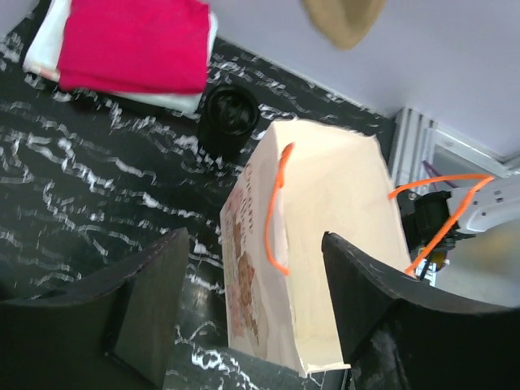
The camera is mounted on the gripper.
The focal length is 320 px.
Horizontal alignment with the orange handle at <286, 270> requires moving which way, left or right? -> right
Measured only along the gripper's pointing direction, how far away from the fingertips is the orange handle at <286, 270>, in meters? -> 0.031
